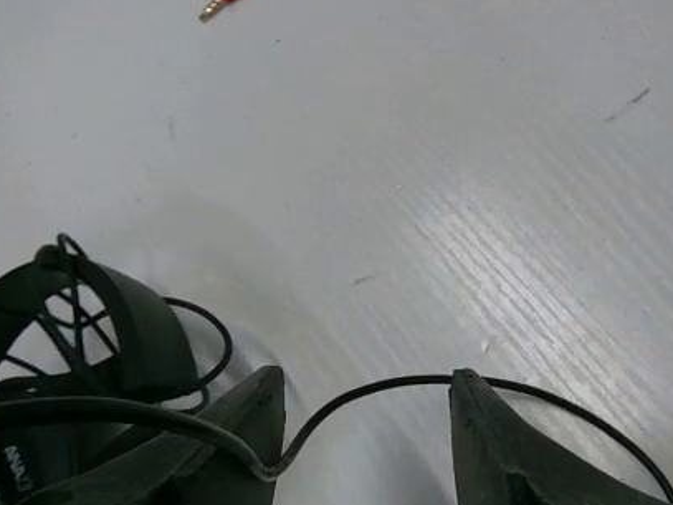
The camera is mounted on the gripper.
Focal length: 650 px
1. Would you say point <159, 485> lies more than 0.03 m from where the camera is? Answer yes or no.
Yes
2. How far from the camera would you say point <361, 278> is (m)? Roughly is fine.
0.22 m
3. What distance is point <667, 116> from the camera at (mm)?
193 mm
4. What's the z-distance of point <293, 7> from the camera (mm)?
276 mm
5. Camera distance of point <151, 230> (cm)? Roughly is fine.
27 cm
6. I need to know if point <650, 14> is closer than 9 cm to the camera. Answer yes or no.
No
